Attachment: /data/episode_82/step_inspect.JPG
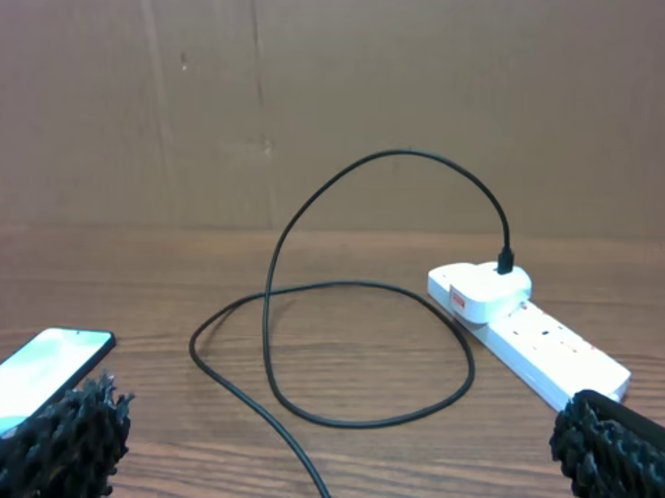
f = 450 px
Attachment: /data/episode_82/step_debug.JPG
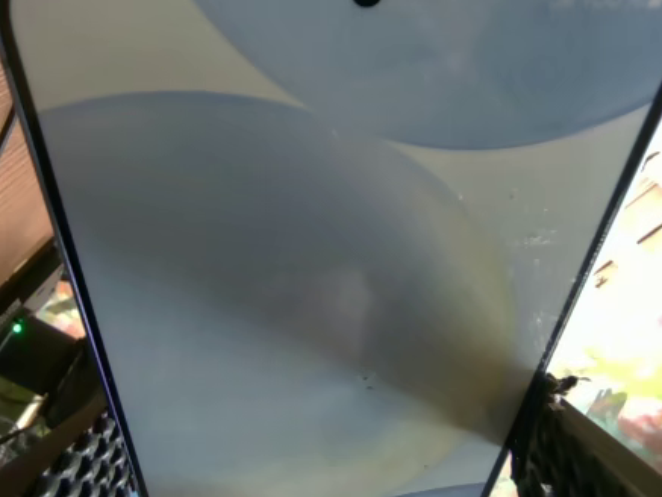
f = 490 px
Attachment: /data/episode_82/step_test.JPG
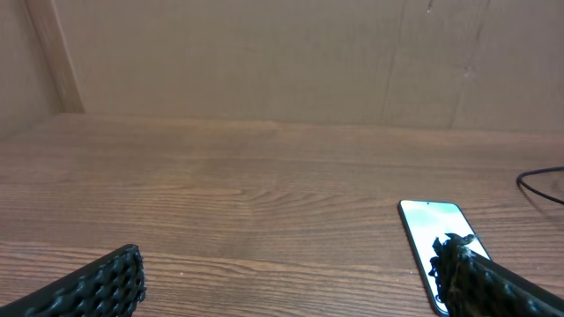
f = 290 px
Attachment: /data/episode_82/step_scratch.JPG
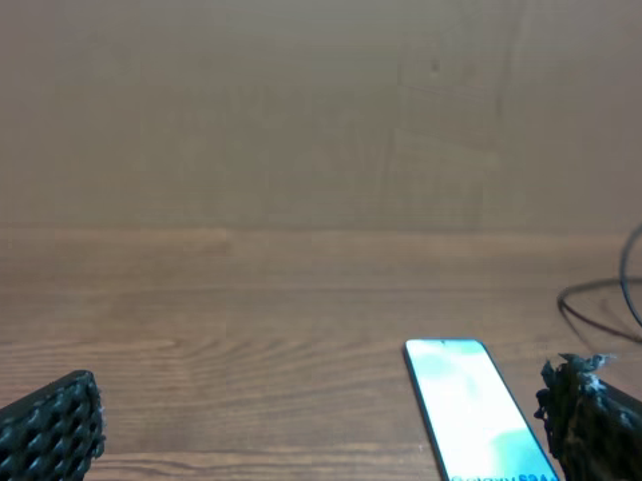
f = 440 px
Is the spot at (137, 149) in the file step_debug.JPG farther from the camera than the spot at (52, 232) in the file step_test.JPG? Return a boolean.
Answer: False
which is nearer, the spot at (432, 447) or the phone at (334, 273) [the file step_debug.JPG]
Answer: The phone at (334, 273).
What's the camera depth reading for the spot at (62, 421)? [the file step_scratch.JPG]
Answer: 0.071 metres.
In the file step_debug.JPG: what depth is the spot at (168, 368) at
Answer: 0.084 metres.
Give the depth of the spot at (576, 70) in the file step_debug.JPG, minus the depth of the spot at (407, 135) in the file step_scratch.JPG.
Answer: -0.536 metres.
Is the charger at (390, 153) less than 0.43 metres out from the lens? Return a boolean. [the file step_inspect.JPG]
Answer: False
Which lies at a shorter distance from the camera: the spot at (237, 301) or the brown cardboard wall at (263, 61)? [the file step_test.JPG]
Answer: The spot at (237, 301).
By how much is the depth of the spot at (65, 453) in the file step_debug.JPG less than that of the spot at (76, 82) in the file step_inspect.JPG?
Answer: 0.543 metres.
